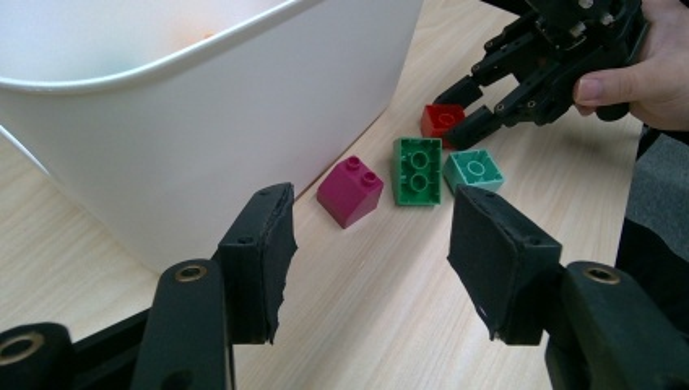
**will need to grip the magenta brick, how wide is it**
0.043 meters.

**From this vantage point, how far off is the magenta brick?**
0.234 meters.

